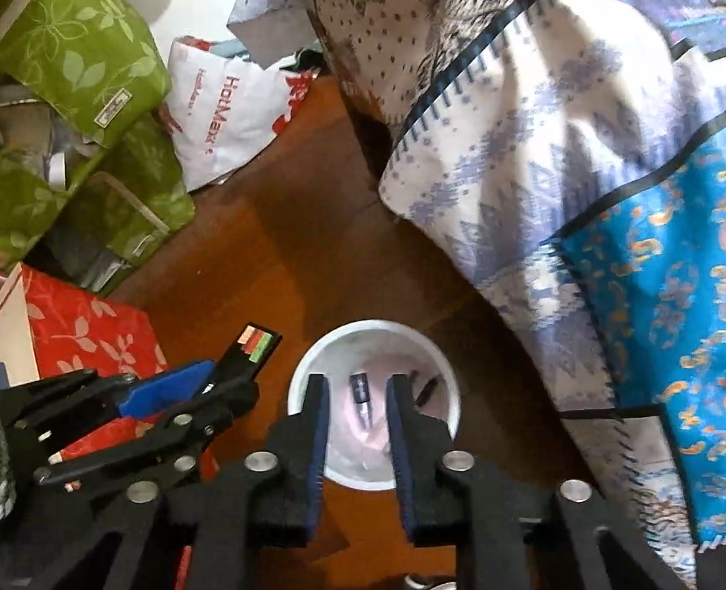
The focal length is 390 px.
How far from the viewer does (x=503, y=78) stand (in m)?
0.169

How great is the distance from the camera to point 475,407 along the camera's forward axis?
547 millimetres

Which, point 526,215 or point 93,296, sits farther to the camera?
point 93,296

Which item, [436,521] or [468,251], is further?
[468,251]

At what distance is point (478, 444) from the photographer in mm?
529

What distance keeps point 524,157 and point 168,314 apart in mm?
721

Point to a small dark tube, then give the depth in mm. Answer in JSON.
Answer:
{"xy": [360, 399], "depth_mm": 554}

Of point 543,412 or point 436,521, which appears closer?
point 436,521

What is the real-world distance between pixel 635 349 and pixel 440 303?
0.433m

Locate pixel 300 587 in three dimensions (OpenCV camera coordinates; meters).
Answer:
(-0.102, 0.503, 0.516)

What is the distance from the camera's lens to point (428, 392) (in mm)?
537

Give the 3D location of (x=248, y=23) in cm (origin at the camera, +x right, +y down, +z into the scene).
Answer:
(-12.3, -29.9, 33.4)

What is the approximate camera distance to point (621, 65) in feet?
0.436

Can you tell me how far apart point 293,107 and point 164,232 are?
1.264 ft

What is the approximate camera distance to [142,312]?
2.322 feet

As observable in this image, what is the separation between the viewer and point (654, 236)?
0.152m

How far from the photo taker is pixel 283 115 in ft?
2.465

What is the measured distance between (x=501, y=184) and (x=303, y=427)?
178 millimetres
